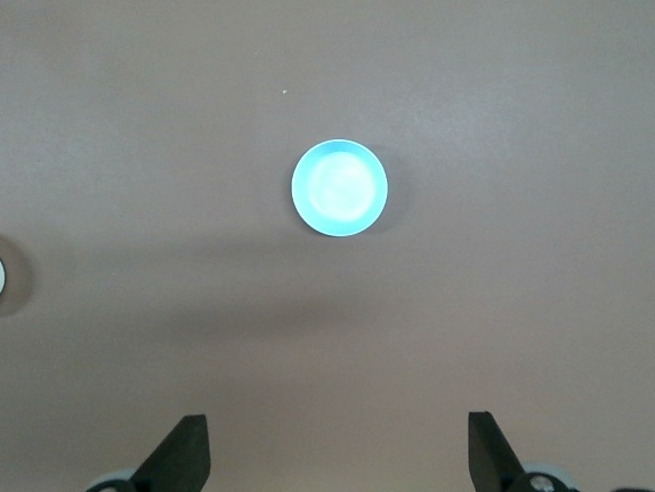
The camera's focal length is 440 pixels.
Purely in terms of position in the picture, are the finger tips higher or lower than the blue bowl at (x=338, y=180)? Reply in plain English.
In the picture, the finger tips appear lower than the blue bowl at (x=338, y=180).

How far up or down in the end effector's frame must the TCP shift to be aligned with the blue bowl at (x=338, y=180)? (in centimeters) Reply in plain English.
The gripper's vertical error to the blue bowl at (x=338, y=180), expressed in its own frame, is 11.4 cm up.

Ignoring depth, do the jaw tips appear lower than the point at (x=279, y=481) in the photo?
No.

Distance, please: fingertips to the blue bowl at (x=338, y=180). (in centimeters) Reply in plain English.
Straight-line range from the fingertips to the blue bowl at (x=338, y=180): 44.7 cm.

